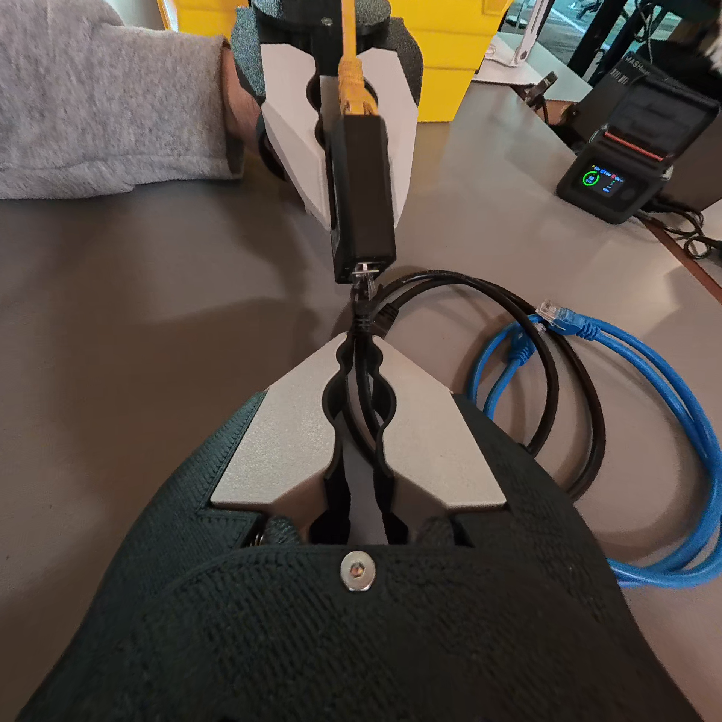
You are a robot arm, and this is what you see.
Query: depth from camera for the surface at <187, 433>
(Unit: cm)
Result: Around 15.1 centimeters
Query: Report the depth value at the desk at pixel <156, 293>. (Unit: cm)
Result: Around 18.8 centimeters
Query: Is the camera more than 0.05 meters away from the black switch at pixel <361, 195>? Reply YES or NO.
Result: YES
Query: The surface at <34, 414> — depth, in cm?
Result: Around 14.5 centimeters
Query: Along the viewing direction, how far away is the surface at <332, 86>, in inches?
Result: Around 6.1 inches
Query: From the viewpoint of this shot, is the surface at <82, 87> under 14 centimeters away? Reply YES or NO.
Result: NO
